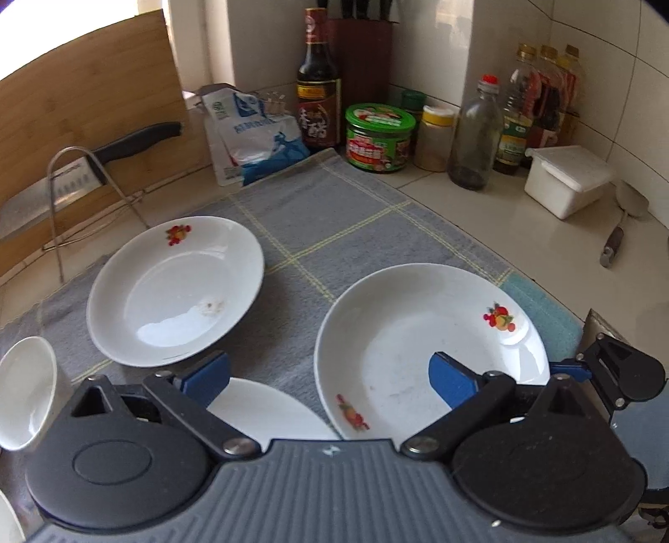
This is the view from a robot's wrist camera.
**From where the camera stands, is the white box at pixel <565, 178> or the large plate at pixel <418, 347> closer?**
large plate

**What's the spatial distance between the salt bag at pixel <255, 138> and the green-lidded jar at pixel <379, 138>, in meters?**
0.17

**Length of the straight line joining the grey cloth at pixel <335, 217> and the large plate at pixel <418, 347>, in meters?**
0.18

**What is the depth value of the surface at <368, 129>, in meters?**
0.38

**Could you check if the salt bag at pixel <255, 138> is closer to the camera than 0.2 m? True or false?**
false

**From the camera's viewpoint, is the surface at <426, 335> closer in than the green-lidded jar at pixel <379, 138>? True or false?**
true

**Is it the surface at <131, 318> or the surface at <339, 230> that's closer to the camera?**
surface at <131, 318>

